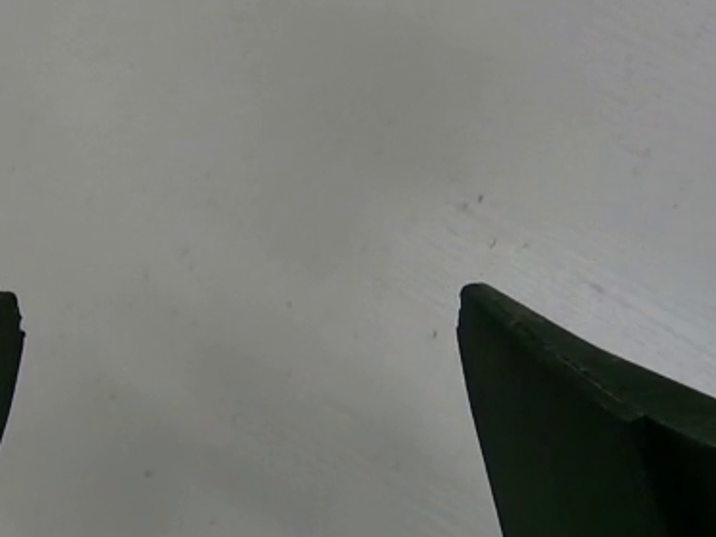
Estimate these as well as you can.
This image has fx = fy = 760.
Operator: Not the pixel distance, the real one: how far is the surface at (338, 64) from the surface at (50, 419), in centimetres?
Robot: ~19.8 cm
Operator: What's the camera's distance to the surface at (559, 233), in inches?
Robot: ~12.5 in
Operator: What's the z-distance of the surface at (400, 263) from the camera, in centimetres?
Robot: ~31.8 cm
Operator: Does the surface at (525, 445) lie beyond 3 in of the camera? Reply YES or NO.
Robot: YES
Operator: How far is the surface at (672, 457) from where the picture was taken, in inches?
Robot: ~3.0 in
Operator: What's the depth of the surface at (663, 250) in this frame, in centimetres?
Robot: ~31.4 cm
